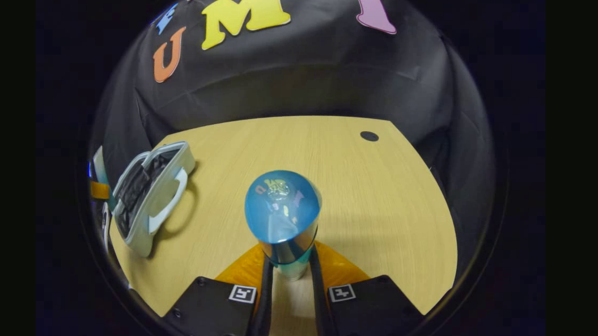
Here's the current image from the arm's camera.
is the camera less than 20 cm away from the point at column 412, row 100 no
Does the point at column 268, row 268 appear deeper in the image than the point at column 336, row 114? no
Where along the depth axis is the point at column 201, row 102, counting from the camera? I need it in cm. 58.5 cm
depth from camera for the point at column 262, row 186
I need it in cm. 8.2 cm
